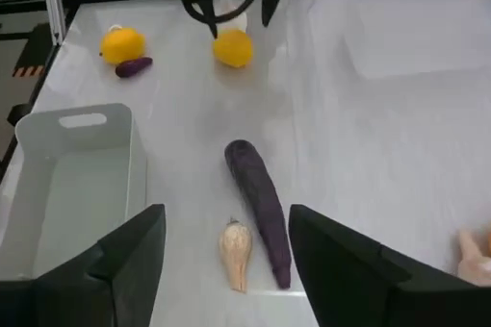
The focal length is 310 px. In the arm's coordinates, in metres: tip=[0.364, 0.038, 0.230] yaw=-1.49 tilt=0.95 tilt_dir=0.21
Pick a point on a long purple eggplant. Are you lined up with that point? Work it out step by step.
Long purple eggplant: at (261, 214)
Spot straight below the gripper: (253, 310)
Gap right in the image ≈ 0.016 m
Gap up in the image ≈ 0.087 m
Image right, in the arm's axes = (cos(yaw), sin(yaw)) = (cos(-1.49), sin(-1.49)) = (0.081, -0.997)
Image up, in the arm's axes = (-sin(yaw), cos(yaw)) = (0.997, 0.081)
Move = gap right * image right + gap up * image up = 0.016 * (0.081, -0.997) + 0.087 * (0.997, 0.081) = (0.088, -0.009) m
Target = tip + move = (0.364, 0.038) + (0.088, -0.009) = (0.452, 0.029) m
Length of the move = sqrt(0.088^2 + (-0.009)^2) = 0.088 m
Lined up (within 0.02 m)? 0.088 >= 0.02, so no
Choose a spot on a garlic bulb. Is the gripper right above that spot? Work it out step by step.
Garlic bulb: at (235, 252)
Spot straight below the gripper: (253, 310)
Gap right in the image ≈ -0.012 m
Gap up in the image ≈ 0.048 m
Image right, in the arm's axes = (cos(yaw), sin(yaw)) = (cos(-1.49), sin(-1.49)) = (0.081, -0.997)
Image up, in the arm's axes = (-sin(yaw), cos(yaw)) = (0.997, 0.081)
Move = gap right * image right + gap up * image up = -0.012 * (0.081, -0.997) + 0.048 * (0.997, 0.081) = (0.047, 0.016) m
Target = tip + move = (0.364, 0.038) + (0.047, 0.016) = (0.411, 0.054) m
Length of the move = sqrt(0.047^2 + 0.016^2) = 0.050 m
Lined up (within 0.02 m)? 0.050 >= 0.02, so no
